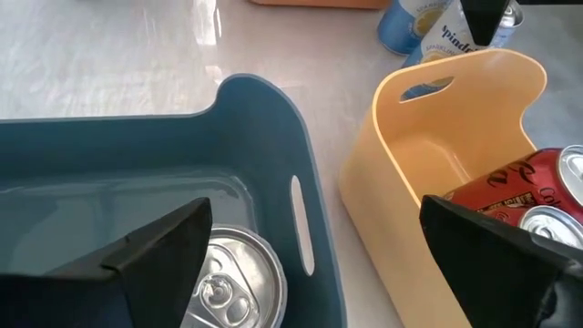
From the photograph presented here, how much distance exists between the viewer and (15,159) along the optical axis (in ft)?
0.706

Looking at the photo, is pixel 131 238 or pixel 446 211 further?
pixel 446 211

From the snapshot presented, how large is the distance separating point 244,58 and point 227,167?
14.4cm

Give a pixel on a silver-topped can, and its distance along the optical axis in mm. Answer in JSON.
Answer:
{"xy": [231, 272], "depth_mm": 127}

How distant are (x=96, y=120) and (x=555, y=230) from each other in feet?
0.972

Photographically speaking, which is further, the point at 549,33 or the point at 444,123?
the point at 549,33

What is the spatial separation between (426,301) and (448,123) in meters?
0.190

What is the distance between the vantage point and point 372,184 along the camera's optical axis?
213 mm

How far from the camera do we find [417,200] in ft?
0.556

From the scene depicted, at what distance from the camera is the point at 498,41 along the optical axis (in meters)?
0.263

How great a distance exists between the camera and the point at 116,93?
28.9 centimetres

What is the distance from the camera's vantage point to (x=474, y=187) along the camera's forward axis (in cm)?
26.0

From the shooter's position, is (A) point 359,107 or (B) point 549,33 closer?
(A) point 359,107

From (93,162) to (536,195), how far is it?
329 millimetres

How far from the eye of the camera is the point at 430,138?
0.331m

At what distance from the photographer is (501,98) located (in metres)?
0.272

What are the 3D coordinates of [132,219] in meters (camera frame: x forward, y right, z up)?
(0.245, -0.131, -0.046)

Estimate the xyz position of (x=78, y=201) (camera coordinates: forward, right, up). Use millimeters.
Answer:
(241, -173, -31)
